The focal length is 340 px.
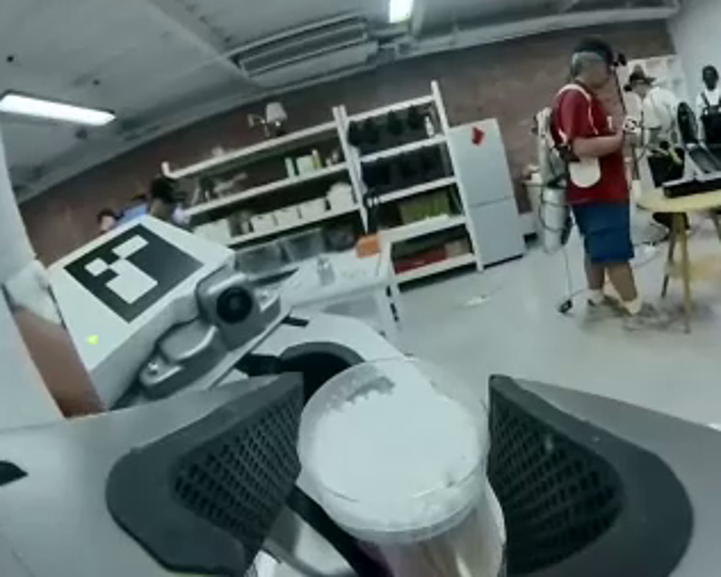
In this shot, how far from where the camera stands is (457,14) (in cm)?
310.6

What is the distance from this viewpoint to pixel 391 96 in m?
3.631

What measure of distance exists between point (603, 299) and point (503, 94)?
9.209ft

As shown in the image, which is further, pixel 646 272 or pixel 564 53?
pixel 564 53

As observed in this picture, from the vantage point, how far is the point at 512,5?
298.9 centimetres

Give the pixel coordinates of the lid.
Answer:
(386, 454)

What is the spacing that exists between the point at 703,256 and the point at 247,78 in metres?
4.544

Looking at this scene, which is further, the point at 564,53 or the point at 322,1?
the point at 564,53

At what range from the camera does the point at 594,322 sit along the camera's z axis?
78.43 inches

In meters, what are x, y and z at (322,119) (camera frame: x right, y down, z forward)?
(-0.479, -1.988, 3.786)

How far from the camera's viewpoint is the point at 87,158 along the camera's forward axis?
404.6cm

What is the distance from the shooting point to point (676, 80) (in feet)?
9.504

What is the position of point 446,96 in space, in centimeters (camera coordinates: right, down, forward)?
(100.0, -223.6, 356.8)

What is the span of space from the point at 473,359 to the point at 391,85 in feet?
10.462

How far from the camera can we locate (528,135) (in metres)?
3.600

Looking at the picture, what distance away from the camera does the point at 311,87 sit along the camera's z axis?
12.000 ft

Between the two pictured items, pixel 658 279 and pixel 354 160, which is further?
pixel 354 160

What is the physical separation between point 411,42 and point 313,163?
5.685ft
